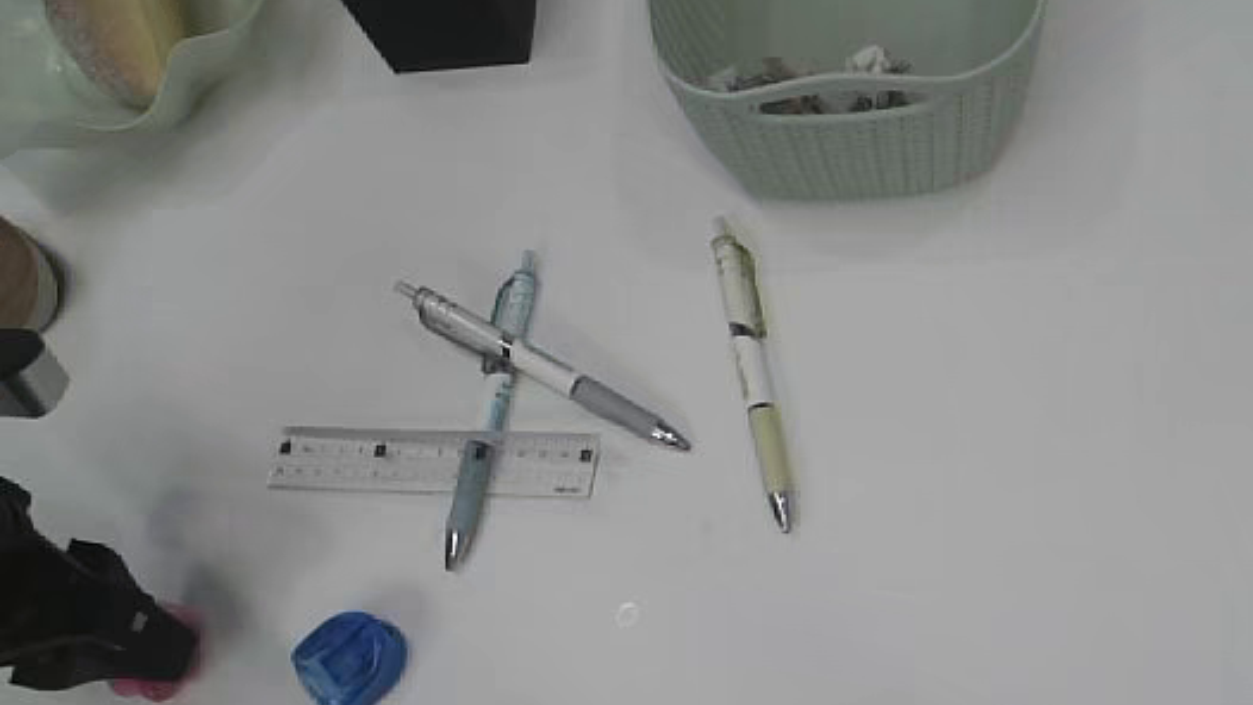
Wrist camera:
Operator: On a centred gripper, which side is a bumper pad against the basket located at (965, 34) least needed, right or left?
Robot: left
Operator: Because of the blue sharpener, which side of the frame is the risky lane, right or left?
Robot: left
